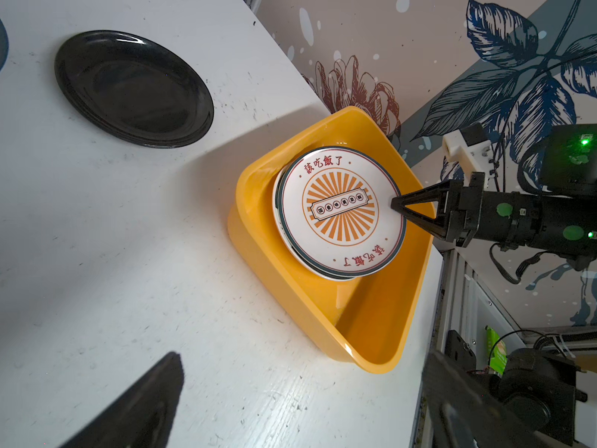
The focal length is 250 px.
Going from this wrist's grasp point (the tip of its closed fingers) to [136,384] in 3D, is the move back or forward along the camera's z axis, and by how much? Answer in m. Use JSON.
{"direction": "back", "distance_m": 0.017}

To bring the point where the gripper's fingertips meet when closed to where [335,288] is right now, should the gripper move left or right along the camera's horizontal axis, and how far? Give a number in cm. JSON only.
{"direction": "right", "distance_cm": 5.2}

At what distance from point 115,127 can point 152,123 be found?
42 millimetres

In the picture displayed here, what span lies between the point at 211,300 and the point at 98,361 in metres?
0.09

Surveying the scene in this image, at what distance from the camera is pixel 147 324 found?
0.22 metres

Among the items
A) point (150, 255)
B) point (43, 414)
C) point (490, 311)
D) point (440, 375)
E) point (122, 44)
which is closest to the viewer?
point (440, 375)

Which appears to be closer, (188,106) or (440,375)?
(440,375)

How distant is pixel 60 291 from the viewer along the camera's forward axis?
0.648 feet

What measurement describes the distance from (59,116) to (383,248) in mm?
384

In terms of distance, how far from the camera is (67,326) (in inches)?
7.58

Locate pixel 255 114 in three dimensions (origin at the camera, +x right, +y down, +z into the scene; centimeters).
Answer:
(-6.7, -16.2, 39.6)

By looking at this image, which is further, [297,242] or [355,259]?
[355,259]

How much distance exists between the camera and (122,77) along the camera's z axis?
0.29 m

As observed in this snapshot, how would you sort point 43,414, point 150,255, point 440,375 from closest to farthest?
point 440,375 → point 43,414 → point 150,255

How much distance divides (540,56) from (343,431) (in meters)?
0.55

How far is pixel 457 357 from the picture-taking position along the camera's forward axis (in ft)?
1.41

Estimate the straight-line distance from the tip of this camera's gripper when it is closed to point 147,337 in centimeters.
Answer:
18.1

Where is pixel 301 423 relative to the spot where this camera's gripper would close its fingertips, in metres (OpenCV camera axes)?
(0.003, 0.141, 0.164)

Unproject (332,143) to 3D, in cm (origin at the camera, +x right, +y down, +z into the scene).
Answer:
(6.4, -14.0, 46.7)

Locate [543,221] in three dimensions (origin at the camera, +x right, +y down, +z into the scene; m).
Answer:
(0.258, -0.003, 0.260)

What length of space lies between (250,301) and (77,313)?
14.4 centimetres

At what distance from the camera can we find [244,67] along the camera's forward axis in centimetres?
42.5

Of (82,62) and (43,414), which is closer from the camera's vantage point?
(43,414)

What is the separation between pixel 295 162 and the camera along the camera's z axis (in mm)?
339

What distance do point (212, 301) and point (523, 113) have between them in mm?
545

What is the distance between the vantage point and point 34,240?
0.20 meters

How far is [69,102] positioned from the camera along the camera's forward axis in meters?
0.25
